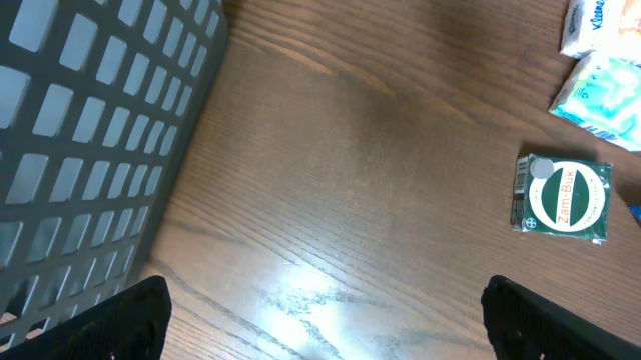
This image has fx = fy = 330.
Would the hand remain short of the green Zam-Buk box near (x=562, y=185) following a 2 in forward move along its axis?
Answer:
yes
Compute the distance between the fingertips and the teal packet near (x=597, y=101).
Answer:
about 11.2 in
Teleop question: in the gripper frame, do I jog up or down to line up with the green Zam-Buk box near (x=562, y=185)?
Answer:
down
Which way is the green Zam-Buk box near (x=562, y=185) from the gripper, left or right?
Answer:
right
